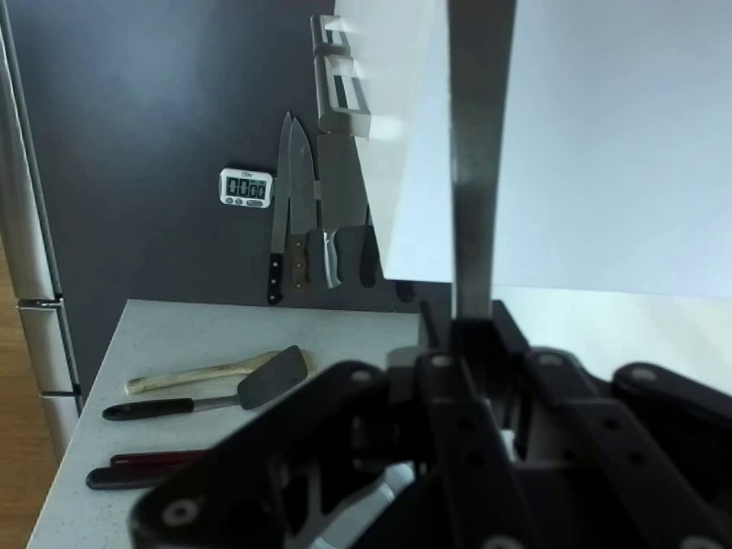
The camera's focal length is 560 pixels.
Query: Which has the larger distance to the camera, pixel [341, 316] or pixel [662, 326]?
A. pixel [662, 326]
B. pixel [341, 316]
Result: B. pixel [341, 316]
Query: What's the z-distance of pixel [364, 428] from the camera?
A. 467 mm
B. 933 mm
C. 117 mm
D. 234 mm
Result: C. 117 mm
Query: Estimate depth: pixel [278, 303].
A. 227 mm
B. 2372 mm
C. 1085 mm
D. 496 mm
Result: C. 1085 mm
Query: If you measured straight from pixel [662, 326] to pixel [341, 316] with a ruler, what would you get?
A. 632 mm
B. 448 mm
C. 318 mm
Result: A. 632 mm
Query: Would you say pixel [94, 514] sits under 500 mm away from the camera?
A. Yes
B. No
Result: B. No
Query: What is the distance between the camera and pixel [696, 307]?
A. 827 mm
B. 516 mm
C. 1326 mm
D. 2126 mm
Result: B. 516 mm
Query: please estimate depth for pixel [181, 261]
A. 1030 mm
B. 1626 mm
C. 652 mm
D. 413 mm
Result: A. 1030 mm
